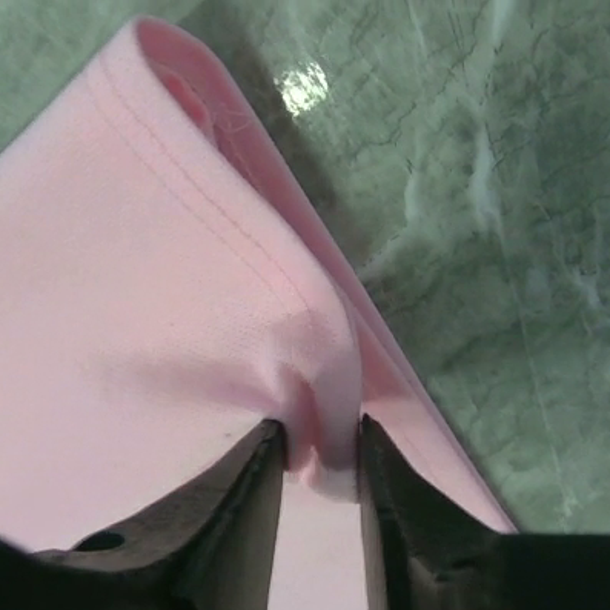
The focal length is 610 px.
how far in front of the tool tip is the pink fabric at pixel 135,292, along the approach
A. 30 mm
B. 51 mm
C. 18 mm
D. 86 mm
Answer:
A. 30 mm
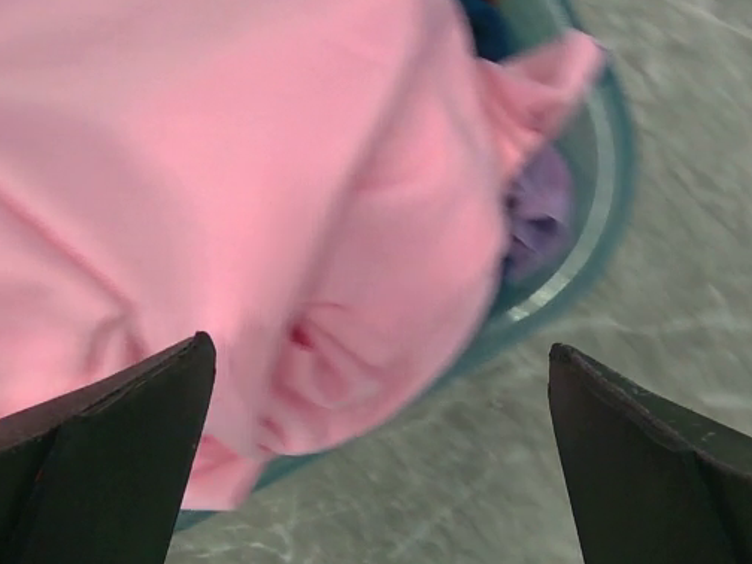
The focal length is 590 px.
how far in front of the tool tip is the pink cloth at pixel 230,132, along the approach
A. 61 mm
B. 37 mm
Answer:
A. 61 mm
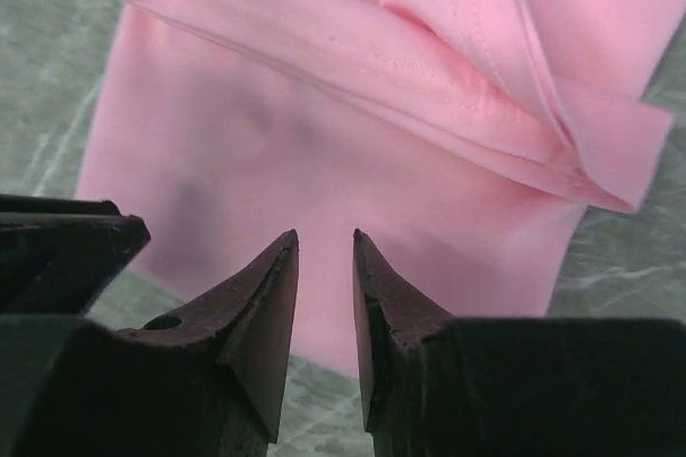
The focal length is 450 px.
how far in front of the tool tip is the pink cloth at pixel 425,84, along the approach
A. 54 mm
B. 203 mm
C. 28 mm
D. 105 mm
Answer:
A. 54 mm
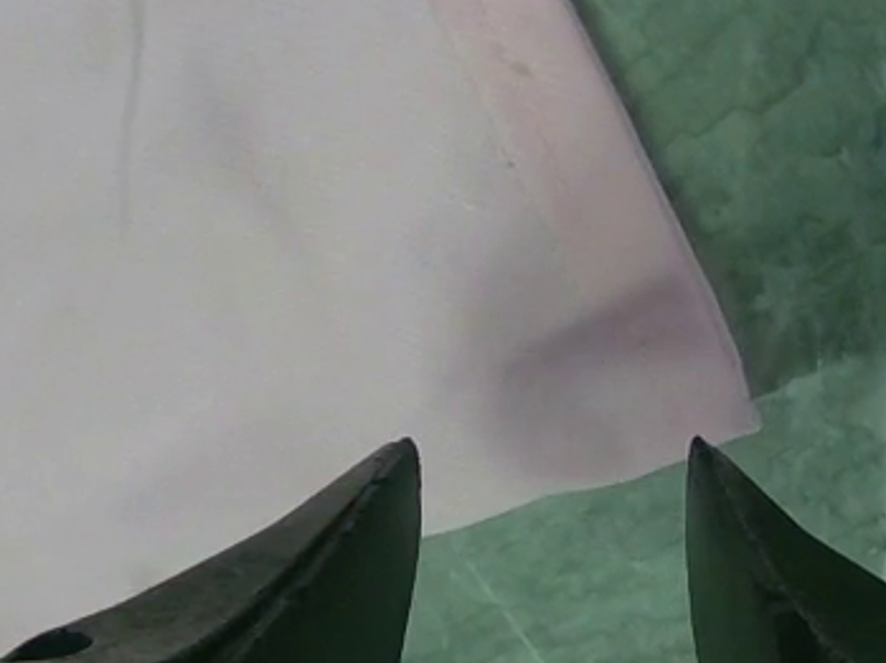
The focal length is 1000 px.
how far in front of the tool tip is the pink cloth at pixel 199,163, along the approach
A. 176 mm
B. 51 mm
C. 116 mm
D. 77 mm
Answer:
B. 51 mm
